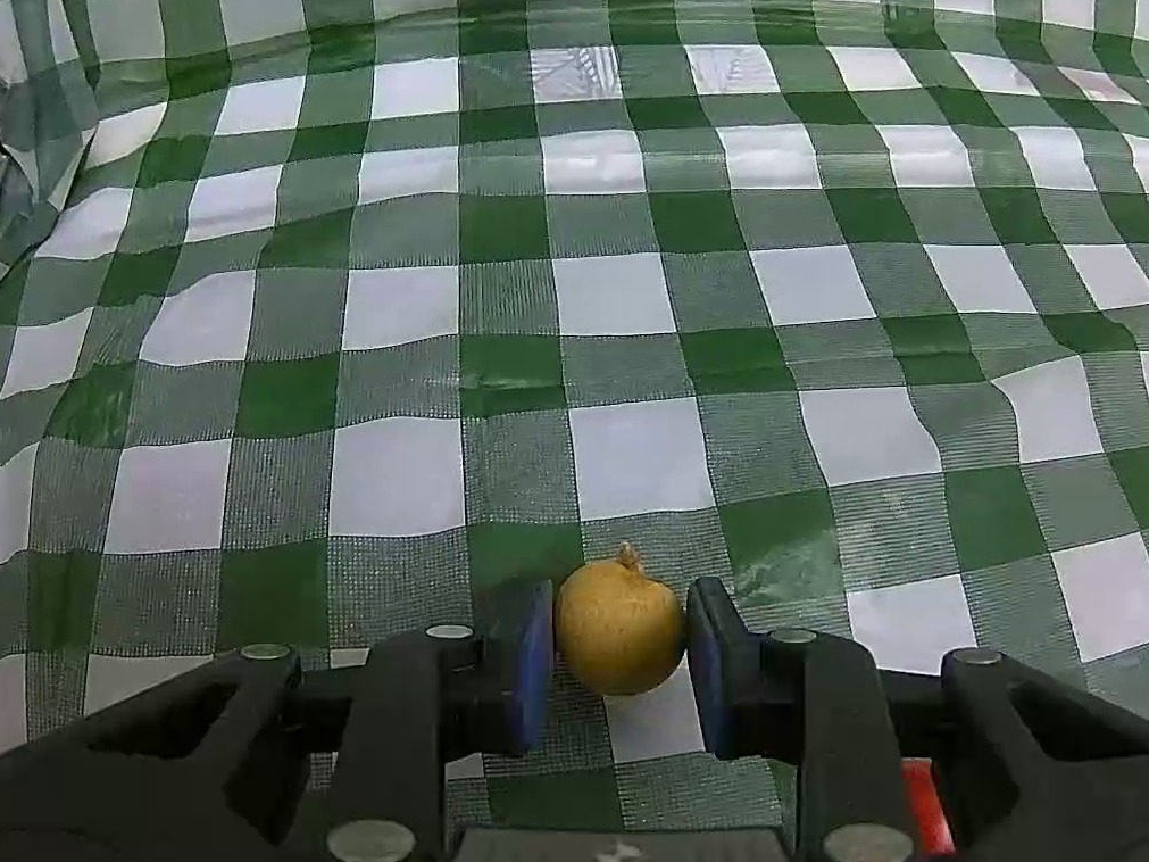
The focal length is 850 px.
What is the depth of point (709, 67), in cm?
32.0
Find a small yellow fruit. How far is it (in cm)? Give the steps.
Pixel: (619, 626)
Opposite edges: (580, 567), (657, 684)
Span in the image = √((657 - 580)² + (684 - 567)²) = 140 px
Real span ≈ 2.5 cm
Distance = focal length × real span / span in the image = 850 × 2.5 / 140 = 15.2 cm
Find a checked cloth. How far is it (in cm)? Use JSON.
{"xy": [929, 143], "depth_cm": 29.4}
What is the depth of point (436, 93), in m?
0.304
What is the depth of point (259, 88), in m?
0.301
